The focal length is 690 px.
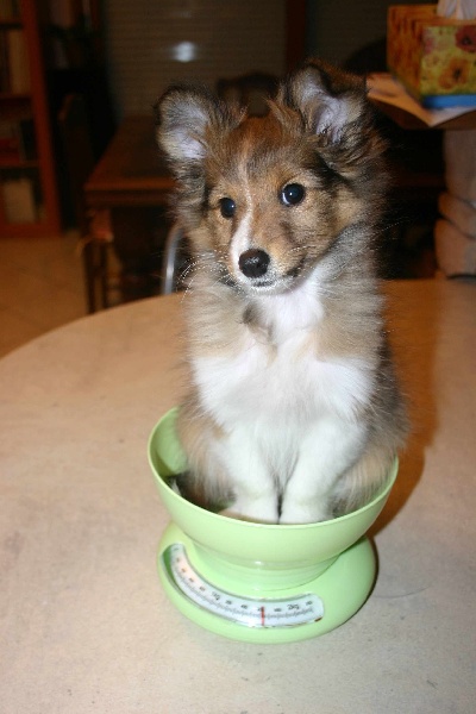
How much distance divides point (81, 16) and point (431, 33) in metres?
3.99

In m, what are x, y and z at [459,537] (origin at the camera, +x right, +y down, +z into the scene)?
(0.39, 0.32, 1.21)

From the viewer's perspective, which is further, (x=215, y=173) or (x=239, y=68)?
(x=239, y=68)

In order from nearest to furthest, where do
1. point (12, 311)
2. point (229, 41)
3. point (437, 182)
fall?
1. point (437, 182)
2. point (12, 311)
3. point (229, 41)

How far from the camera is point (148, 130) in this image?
12.9 ft

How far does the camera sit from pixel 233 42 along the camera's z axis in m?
5.03

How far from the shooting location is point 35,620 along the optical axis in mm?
1051

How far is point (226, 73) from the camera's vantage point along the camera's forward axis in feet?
16.7

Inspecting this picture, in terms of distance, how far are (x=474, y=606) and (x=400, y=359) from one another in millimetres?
518

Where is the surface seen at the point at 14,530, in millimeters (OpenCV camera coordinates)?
(-394, 306, 1221)

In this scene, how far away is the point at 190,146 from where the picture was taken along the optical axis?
1107 millimetres

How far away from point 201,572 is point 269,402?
0.29 m

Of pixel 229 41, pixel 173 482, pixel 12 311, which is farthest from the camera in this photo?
pixel 229 41

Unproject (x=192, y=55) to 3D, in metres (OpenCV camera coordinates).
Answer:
(-0.34, -2.21, 5.06)

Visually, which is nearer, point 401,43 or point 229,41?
point 401,43

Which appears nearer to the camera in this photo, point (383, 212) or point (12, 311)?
point (383, 212)

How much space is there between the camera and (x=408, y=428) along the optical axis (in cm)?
125

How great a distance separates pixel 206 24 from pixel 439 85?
12.3 ft

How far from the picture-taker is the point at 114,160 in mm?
3391

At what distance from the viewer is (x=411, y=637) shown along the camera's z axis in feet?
3.35

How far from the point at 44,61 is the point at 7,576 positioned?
427cm

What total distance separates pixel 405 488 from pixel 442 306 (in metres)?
0.75

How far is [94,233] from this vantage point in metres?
3.55
